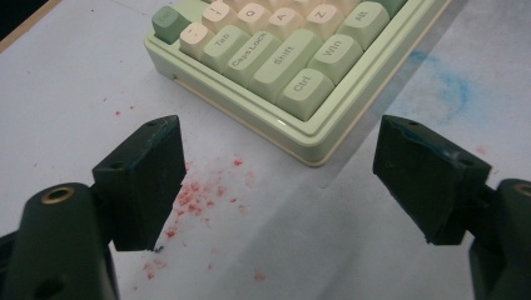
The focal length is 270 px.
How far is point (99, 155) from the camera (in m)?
0.18
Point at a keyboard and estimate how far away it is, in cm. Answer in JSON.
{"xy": [289, 61], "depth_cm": 12.9}
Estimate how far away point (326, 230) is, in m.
0.12
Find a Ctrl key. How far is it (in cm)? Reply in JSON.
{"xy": [304, 94], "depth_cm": 11.9}
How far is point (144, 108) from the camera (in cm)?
19.0
